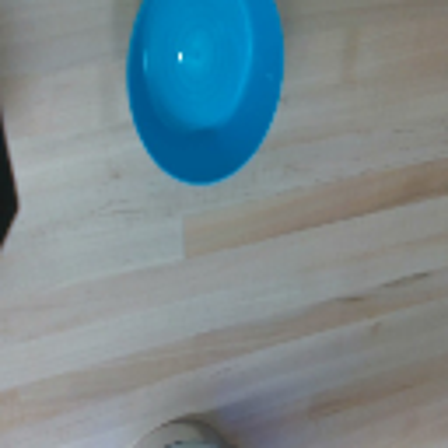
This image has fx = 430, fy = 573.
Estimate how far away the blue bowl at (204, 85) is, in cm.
31.3
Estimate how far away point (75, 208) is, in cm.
33.9
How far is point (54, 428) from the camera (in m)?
0.411
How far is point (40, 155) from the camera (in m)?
0.319
